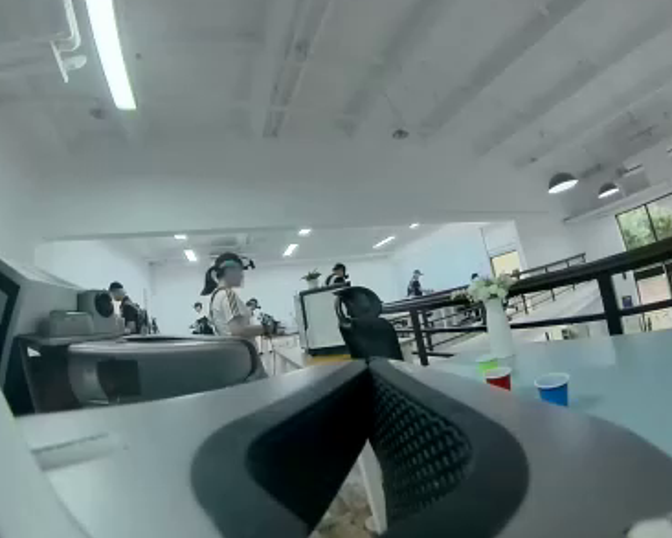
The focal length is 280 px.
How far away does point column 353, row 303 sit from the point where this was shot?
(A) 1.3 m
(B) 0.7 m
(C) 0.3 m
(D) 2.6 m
A

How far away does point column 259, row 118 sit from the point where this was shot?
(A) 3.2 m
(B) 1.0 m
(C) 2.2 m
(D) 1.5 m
A

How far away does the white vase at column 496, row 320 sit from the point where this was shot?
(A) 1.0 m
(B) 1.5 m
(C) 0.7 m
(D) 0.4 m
A

